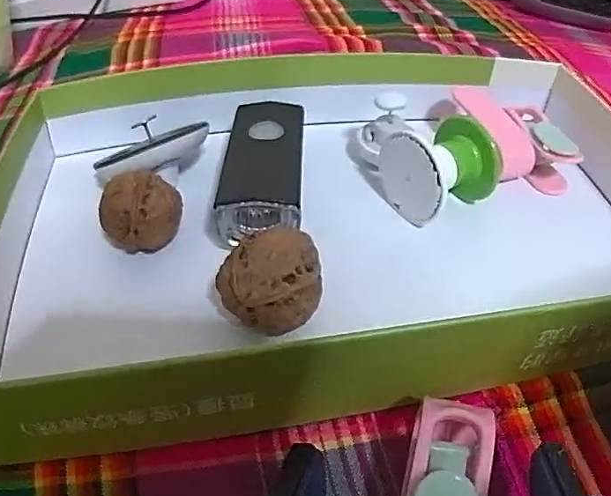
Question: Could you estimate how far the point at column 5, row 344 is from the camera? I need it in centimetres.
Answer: 15.2 cm

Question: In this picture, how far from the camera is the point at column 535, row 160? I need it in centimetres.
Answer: 20.7 cm

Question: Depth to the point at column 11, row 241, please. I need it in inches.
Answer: 6.7 in

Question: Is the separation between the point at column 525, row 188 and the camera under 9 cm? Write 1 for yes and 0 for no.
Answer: 0

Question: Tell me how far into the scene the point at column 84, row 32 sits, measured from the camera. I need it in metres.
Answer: 0.345 m

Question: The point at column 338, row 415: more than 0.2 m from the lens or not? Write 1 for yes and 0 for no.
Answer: 0

